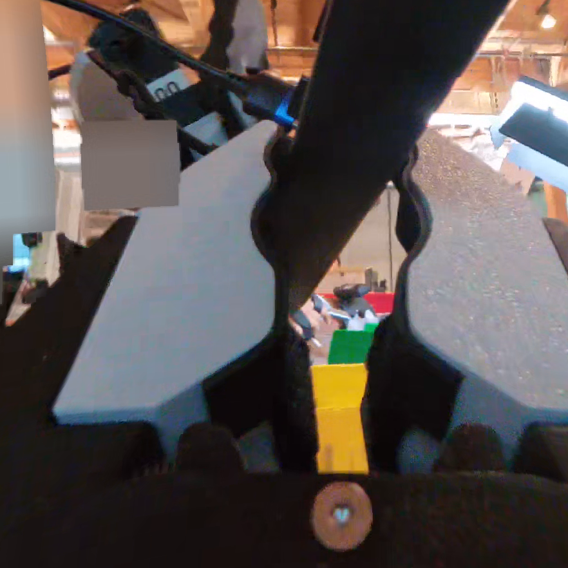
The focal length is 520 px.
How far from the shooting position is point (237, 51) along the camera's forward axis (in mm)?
226

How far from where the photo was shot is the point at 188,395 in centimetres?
7.1

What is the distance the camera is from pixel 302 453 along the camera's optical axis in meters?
0.131

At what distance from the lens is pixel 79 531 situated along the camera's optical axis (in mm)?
58

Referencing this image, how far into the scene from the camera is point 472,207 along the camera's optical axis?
92 mm

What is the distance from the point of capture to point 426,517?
0.056 meters

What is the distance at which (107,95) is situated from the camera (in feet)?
0.685

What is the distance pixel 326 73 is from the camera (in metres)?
0.079

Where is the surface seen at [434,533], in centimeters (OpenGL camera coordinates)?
(1.5, -2.2, -5.5)

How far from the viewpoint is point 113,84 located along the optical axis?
0.209m
